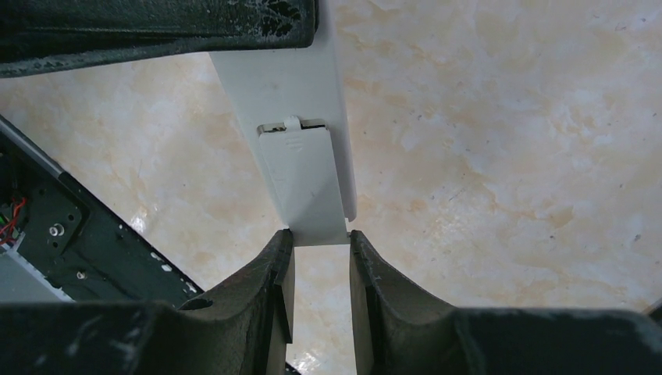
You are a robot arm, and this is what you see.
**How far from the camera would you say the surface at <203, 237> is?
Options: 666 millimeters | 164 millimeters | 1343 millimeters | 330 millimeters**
330 millimeters

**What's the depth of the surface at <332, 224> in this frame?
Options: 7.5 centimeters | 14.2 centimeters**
14.2 centimeters

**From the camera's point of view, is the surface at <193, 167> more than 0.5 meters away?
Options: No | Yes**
No

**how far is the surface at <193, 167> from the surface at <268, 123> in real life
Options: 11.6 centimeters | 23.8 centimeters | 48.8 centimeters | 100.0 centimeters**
23.8 centimeters

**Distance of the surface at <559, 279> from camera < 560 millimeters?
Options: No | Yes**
Yes

